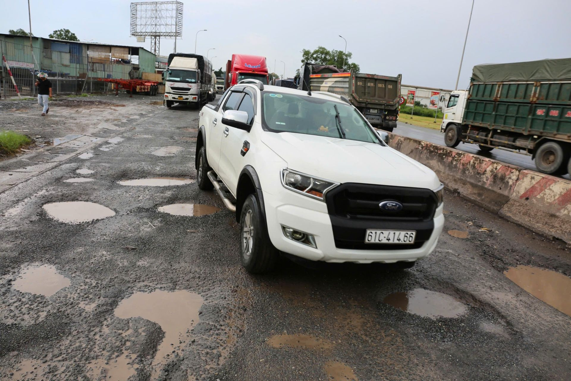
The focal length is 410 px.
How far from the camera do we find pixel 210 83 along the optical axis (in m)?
32.7

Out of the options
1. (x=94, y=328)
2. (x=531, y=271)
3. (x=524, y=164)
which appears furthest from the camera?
(x=524, y=164)

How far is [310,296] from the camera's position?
3.56m

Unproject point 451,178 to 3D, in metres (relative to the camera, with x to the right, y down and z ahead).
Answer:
(3.33, -0.24, 8.17)

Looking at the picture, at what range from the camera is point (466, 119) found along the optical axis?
14.9 metres

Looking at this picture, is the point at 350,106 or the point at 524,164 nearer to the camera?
the point at 350,106

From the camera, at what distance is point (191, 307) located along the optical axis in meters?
3.23

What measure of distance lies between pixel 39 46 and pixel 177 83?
2839 cm

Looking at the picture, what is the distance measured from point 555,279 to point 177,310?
3974 mm

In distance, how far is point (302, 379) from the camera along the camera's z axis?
249 centimetres

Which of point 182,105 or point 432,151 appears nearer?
point 432,151

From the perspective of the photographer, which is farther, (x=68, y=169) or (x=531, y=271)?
(x=68, y=169)

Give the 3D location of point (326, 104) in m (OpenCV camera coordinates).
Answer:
(0.51, -1.06, 5.03)

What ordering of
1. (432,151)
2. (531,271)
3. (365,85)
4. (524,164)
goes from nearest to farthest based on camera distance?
1. (531,271)
2. (432,151)
3. (524,164)
4. (365,85)

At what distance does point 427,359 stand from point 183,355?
1.64 m

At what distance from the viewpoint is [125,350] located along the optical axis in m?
2.62

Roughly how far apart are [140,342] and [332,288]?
1740 mm

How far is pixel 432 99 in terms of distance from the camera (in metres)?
47.7

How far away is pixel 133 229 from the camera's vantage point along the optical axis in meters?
4.78

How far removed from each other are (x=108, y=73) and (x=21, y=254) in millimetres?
42096

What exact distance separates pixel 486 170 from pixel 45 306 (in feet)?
22.6

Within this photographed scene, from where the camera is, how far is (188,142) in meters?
12.0

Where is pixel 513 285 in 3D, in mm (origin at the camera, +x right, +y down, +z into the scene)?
(2334, 974, 4176)
